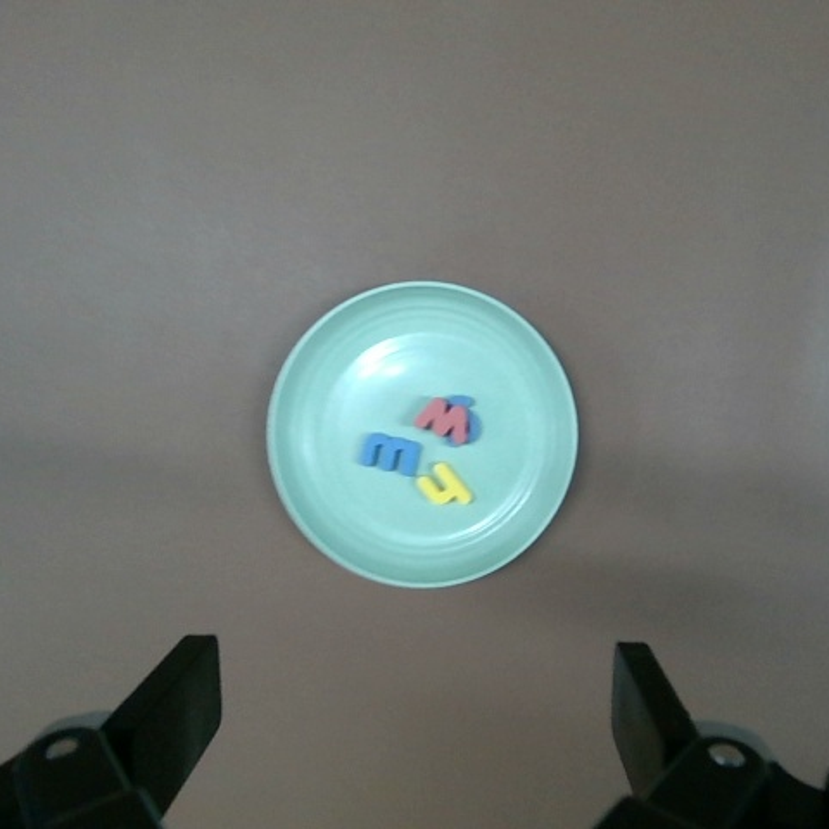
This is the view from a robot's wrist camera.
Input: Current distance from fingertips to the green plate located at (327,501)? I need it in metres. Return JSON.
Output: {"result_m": 0.302}
